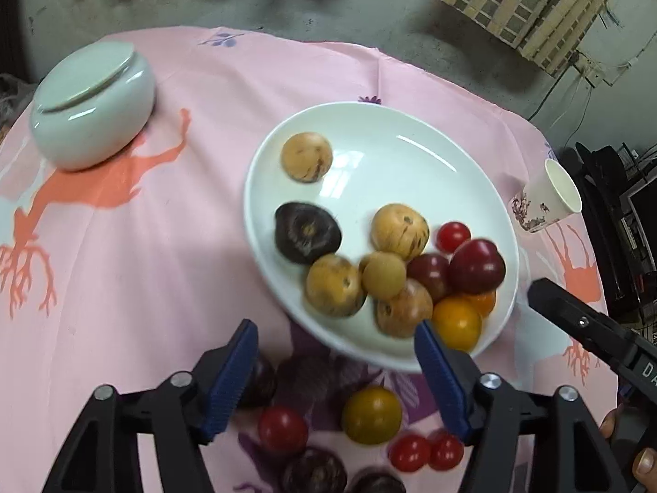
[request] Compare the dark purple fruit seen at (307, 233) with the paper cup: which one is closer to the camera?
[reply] The dark purple fruit
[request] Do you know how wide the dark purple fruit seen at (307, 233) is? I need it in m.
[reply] Around 0.046m
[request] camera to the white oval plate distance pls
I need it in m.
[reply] Around 0.279m
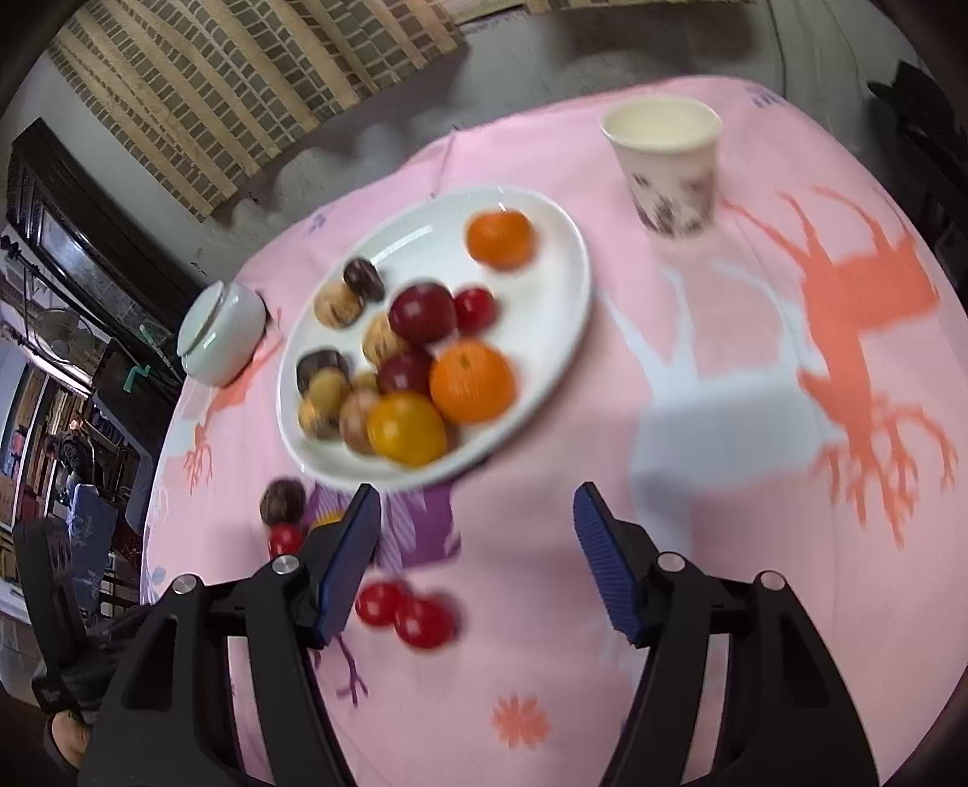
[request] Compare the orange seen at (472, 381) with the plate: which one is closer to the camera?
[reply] The orange
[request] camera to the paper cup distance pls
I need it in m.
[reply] Around 0.180m
